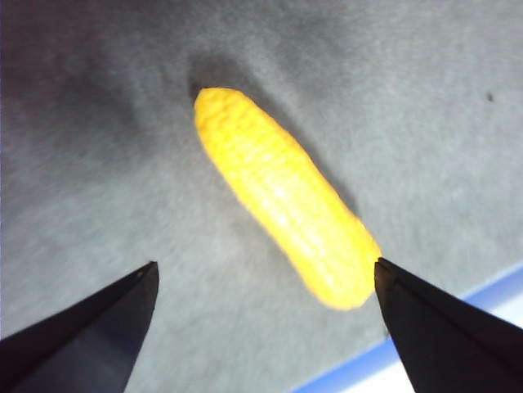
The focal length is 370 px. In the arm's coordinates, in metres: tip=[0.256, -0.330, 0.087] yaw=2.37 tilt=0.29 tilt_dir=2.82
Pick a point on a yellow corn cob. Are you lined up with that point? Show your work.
Yellow corn cob: pixel (265, 167)
Where the gripper would land: (232, 215)
Gap right in the image ≈ 0.010 m
Gap up in the image ≈ 0.032 m
Image right, in the arm's axes = (cos(yaw), sin(yaw)) = (cos(2.37), sin(2.37)) = (-0.717, 0.697)
Image up, in the arm's axes = (-sin(yaw), cos(yaw)) = (-0.697, -0.717)
Move = gap right × image right + gap up × image up = 0.010 × (-0.717, 0.697) + 0.032 × (-0.697, -0.717) = (-0.029, -0.016) m
New position = tip + move = (0.256, -0.330) + (-0.029, -0.016) = (0.227, -0.346) m
Distance to move = √((-0.029)² + (-0.016)²) = 0.033 m
Lined up (within 0.02 m)? 0.033 ≥ 0.02, so no
